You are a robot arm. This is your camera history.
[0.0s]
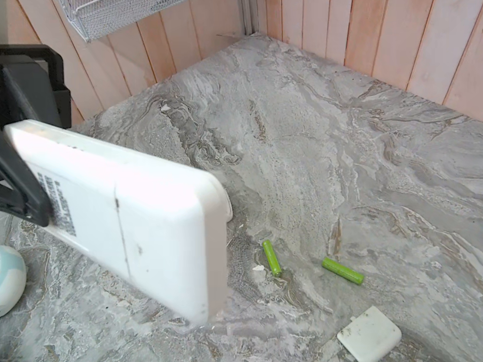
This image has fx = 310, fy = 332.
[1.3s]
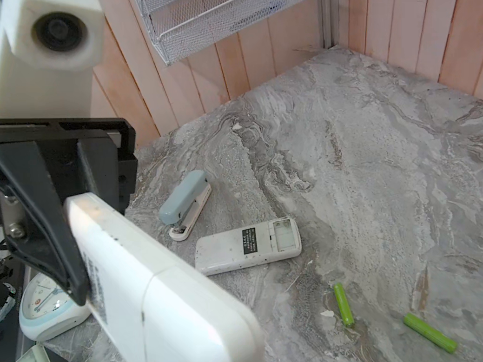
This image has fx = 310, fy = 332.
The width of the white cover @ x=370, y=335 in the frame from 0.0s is 48 millimetres.
